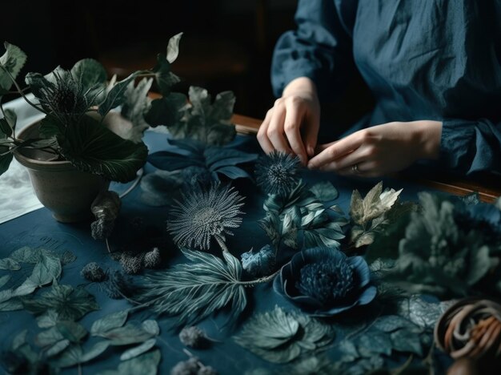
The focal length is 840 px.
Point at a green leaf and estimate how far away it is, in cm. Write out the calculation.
Pixel: (197, 288)
Endpoints: (140, 296), (239, 281)
Span in the image = sqrt((239 - 140)^2 + (296 - 281)^2) = 100 px
Actual span ≈ 12.7 cm
Distance from the camera = focal length * actual span / span in the image = 840 * 12.7 / 100 = 106.7 cm
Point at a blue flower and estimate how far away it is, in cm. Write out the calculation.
Pixel: (325, 281)
Endpoints: (275, 278), (374, 287)
Span in the image = sqrt((374 - 275)^2 + (287 - 278)^2) = 99 px
Actual span ≈ 12.1 cm
Distance from the camera = focal length * actual span / span in the image = 840 * 12.1 / 99 = 102.7 cm
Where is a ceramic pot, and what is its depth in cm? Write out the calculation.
Pixel: (59, 182)
Endpoints: (18, 135), (91, 217)
Span in the image = sqrt((91 - 18)^2 + (217 - 135)^2) = 110 px
Actual span ≈ 15.4 cm
Distance from the camera = focal length * actual span / span in the image = 840 * 15.4 / 110 = 117.6 cm
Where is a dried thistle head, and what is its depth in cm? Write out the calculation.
Pixel: (205, 216)
Endpoints: (172, 234), (242, 197)
Span in the image = sqrt((242 - 172)^2 + (234 - 197)^2) = 79 px
Actual span ≈ 10.8 cm
Distance from the camera = focal length * actual span / span in the image = 840 * 10.8 / 79 = 114.8 cm
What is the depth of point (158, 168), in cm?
127.5
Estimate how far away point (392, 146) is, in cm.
125.1
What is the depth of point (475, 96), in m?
1.32
